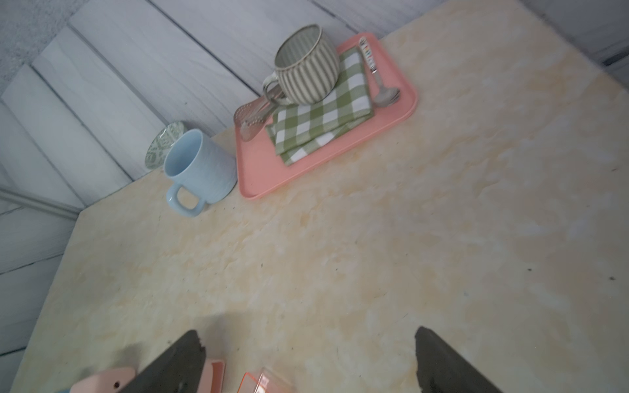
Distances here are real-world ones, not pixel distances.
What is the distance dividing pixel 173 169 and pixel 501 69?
1.625 feet

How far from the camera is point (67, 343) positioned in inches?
17.70

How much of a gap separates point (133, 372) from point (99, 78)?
48.6 centimetres

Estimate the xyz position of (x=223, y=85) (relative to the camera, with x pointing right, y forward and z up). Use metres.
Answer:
(-0.166, 0.425, 0.223)

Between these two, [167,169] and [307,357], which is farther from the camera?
[167,169]

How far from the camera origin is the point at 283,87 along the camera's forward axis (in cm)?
34.2

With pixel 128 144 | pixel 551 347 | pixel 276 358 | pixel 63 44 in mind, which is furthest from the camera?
pixel 128 144

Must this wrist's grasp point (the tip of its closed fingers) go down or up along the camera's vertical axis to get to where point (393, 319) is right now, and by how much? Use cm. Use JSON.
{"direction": "down", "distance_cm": 5.4}

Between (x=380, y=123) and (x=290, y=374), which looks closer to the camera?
(x=290, y=374)

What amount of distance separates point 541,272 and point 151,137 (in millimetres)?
688

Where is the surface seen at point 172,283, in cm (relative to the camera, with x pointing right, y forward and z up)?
(-23.9, 38.4, -12.1)

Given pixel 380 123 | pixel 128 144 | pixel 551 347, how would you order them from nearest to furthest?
pixel 551 347 → pixel 380 123 → pixel 128 144

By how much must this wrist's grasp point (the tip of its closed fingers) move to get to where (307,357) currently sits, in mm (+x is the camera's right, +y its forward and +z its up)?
(-3, 151, -104)

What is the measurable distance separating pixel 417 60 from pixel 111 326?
2.226ft

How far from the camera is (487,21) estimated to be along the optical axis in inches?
12.17

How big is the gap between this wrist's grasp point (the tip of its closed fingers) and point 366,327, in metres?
0.164

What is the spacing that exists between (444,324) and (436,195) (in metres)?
0.125

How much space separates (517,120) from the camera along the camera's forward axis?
245 mm

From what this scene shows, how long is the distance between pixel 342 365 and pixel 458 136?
0.910 ft

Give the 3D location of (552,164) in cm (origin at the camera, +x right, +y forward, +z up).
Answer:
(23.9, 21.7, 4.2)

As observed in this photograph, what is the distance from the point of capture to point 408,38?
353 mm

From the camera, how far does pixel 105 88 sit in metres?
0.427

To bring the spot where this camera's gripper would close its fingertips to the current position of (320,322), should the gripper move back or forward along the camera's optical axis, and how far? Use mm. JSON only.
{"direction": "forward", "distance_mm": 160}

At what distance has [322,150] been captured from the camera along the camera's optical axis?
0.338m

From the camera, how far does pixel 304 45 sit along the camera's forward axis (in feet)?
1.123

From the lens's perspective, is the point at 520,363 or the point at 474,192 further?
the point at 474,192

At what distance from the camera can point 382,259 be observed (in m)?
0.252
